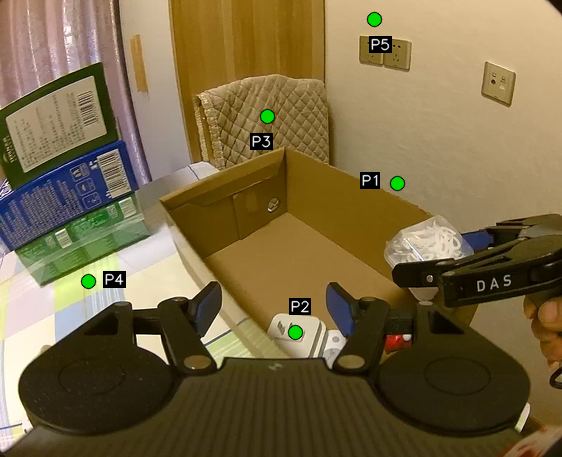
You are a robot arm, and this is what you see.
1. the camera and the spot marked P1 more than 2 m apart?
No.
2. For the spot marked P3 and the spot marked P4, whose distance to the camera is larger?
The farther one is the spot marked P3.
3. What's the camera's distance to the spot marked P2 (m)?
About 0.255 m.
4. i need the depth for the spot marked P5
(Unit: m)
0.536 m from the camera.
